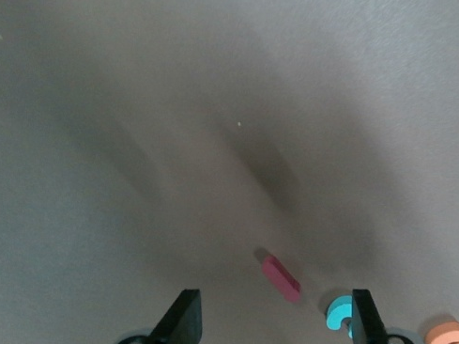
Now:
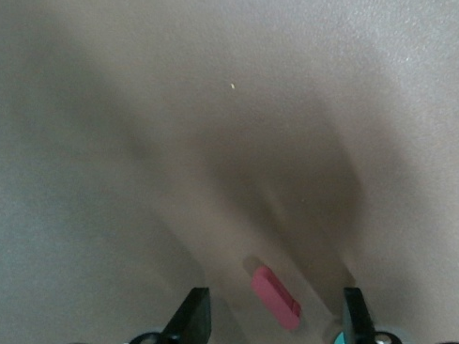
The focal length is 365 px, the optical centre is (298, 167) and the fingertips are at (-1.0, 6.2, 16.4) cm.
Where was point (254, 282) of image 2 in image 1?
[263, 267]
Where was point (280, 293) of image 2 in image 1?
[284, 274]
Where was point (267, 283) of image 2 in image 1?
[273, 267]
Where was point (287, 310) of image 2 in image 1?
[290, 287]
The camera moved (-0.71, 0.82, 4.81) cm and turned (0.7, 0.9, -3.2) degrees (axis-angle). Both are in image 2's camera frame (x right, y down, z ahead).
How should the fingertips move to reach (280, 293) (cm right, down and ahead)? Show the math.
Match in image 1: (284, 274)
Lens distortion: small
Without the rotation = (284, 274) rotated by (-0.7, -0.9, 3.2) degrees = (272, 278)
Disparity in y = 278 − 293 = -15 px
Pixels from centre = 278 − 167 = 111 px
Depth = (focal length × move down − pixels from centre × move ahead) ÷ disparity = (365 × 0.82 − 111 × 4.81) ÷ (-15) = (299.3 − 533.91) ÷ (-15) = -234.61 ÷ (-15) = 15.6 cm
Right of the camera = (x − centre x) × depth ÷ focal length = (280 − 298) × 15.6 ÷ 365 = -0.8 cm
Down from the camera = (y − centre y) × depth ÷ focal length = (293 − 167) × 15.6 ÷ 365 = 5.4 cm
From the fingertips = (right, down, depth) − fingertips = (-0.8, 5.4, 15.6) − (-1.0, 6.2, 16.4) = (0.2, -0.8, -0.8) cm
Would closing now pinch that exact spot? yes
